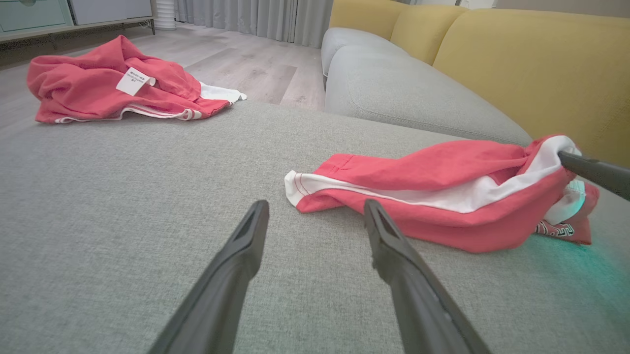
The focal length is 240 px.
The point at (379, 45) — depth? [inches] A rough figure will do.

57 in.

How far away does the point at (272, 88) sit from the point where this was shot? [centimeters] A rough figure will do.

It's 161 cm away.

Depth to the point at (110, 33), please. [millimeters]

Roughly 2032 mm.

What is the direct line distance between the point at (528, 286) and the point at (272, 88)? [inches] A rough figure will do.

About 66 in, straight-line.

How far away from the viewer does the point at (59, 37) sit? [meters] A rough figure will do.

It's roughly 1.68 m from the lens.

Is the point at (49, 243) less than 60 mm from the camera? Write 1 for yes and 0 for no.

0

